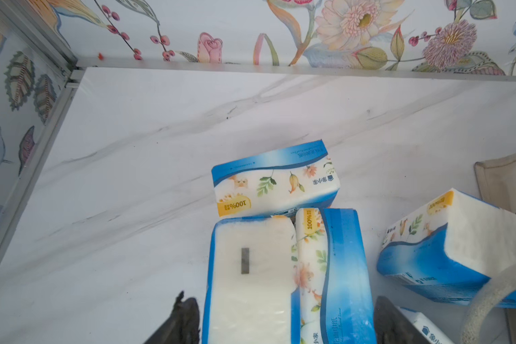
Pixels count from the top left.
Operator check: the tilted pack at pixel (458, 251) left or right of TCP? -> Right
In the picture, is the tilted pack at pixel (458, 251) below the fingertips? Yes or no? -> No
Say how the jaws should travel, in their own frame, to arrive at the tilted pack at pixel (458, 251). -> Right by 13.7 cm, down by 4.2 cm, forward by 7.7 cm
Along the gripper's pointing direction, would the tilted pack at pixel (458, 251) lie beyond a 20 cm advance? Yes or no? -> No
